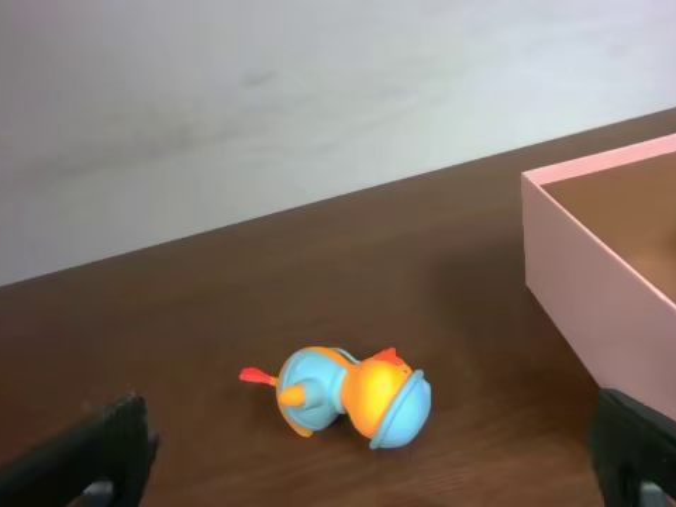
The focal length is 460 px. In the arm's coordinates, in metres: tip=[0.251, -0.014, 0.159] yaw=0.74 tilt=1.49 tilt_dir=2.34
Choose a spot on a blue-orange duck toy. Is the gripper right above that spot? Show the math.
Blue-orange duck toy: at (331, 385)
Going straight down, the gripper lands: below the image
Offset right in the image ≈ -0.054 m
Offset up in the image ≈ 0.132 m
Image right, in the arm's axes = (cos(yaw), sin(yaw)) = (cos(0.74), sin(0.74)) = (0.738, 0.674)
Image up, in the arm's axes = (-sin(yaw), cos(yaw)) = (-0.674, 0.738)
Move = offset right × image right + offset up × image up = -0.054 × (0.738, 0.674) + 0.132 × (-0.674, 0.738) = (-0.129, 0.061) m
Goal = tip + move = (0.251, -0.014) + (-0.129, 0.061) = (0.122, 0.047) m
Length of the move = √((-0.129)² + 0.061²) = 0.143 m
Lined up (within 0.02 m)? 0.143 ≥ 0.02, so no
